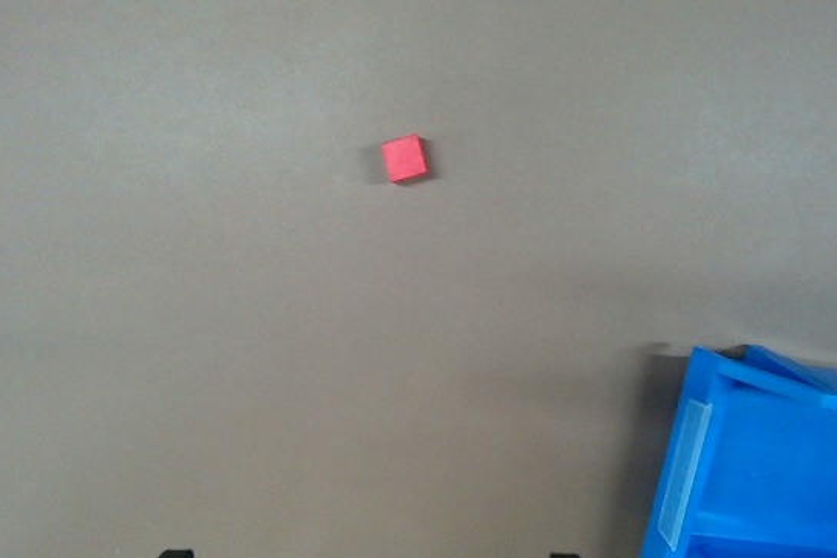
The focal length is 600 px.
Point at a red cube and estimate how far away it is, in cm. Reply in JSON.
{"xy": [403, 153], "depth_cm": 50.9}
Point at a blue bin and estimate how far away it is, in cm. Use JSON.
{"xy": [774, 527], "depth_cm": 59.3}
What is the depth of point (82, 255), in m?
0.56
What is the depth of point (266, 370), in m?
0.58
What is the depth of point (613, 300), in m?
0.54
